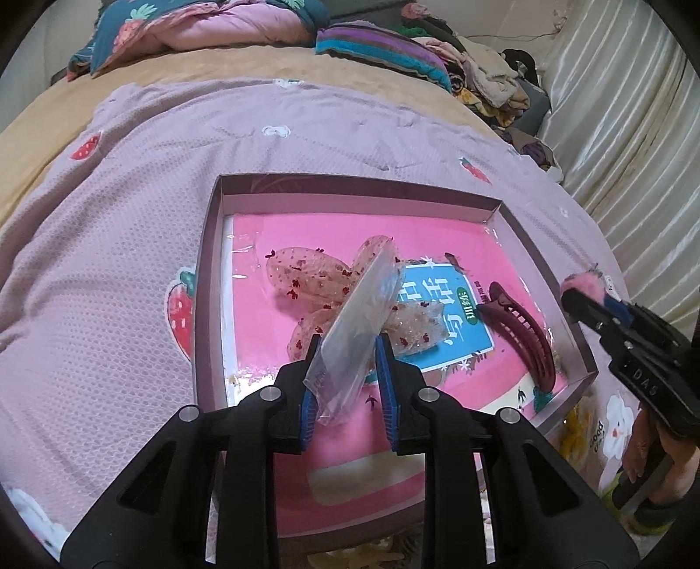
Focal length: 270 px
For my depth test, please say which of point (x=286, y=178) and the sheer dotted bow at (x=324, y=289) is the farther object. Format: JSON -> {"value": "point (x=286, y=178)"}
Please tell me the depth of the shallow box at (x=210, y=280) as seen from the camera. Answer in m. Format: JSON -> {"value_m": 0.142}
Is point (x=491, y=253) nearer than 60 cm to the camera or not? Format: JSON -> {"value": true}
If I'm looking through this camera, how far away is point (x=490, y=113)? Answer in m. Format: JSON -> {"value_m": 1.315}
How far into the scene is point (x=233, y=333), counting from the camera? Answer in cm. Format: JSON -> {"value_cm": 14.7}
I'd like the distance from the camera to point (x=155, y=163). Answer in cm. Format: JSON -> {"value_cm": 18.9}
